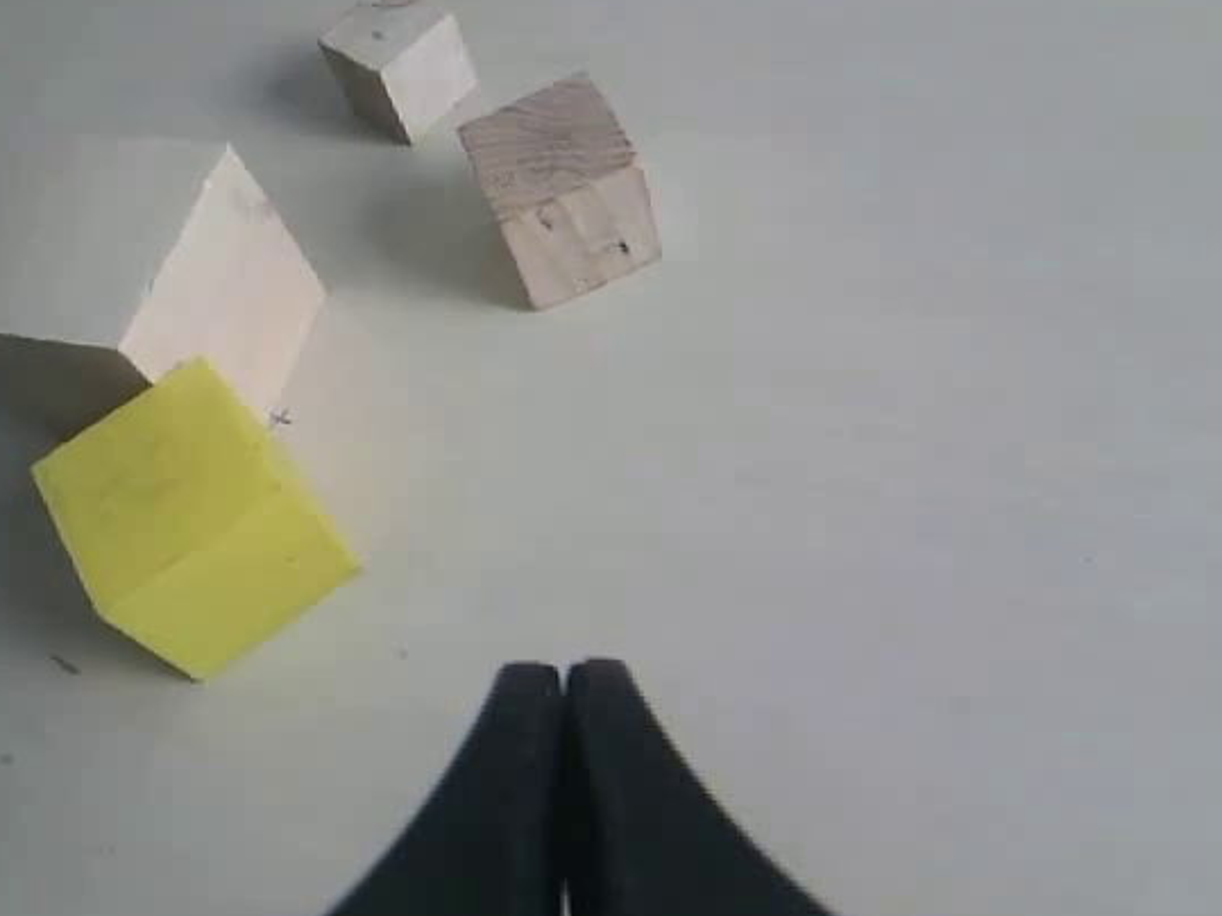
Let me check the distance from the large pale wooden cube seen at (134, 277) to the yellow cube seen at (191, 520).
Around 7.7 centimeters.

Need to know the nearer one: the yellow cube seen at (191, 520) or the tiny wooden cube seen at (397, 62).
The yellow cube.

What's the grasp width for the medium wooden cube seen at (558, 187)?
Around 4.9 centimeters.

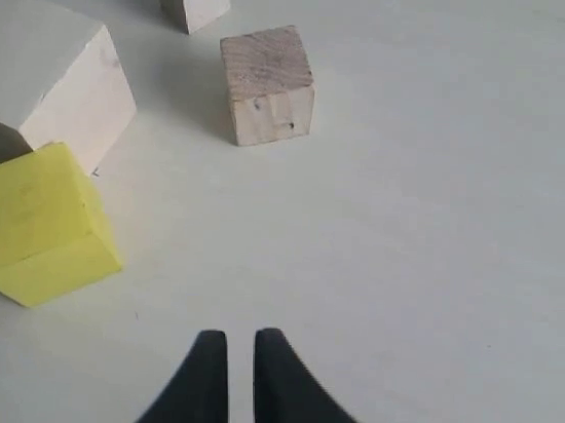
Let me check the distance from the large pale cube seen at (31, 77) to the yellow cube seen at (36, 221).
Around 7.8 centimeters.

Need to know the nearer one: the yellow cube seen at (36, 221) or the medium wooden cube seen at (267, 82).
The yellow cube.

